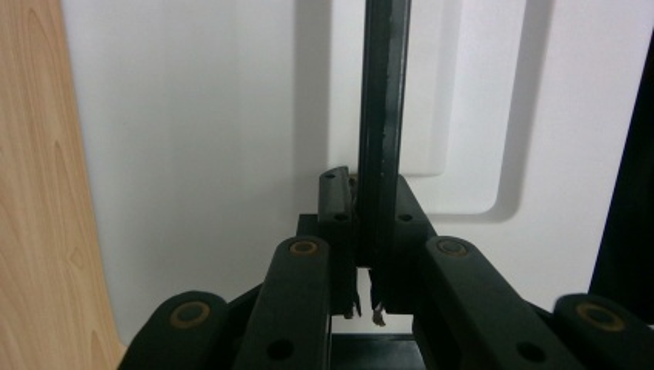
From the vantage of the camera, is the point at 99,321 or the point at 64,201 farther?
the point at 99,321

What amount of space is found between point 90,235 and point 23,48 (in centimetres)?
15.4

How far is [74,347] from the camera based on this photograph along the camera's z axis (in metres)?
0.317

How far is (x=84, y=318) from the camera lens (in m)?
0.309

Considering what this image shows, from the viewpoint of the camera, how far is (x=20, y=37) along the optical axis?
0.252 meters

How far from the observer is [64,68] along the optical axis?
256 millimetres

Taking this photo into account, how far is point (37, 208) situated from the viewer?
283mm

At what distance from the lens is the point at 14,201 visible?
0.282 meters

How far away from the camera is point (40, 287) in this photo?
0.989 feet

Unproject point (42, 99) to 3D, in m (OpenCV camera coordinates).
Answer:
(-0.225, -0.068, 0.262)

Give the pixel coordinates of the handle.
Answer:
[383,139]

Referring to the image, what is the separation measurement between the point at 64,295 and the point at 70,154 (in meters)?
0.133

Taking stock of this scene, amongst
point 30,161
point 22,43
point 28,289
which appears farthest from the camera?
point 28,289

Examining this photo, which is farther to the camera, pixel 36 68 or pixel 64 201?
pixel 64 201

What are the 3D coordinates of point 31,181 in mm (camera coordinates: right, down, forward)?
(-247, -4, 278)

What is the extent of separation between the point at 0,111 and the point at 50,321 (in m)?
0.191

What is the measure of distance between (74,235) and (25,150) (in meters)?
0.079

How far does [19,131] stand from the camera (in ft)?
0.879
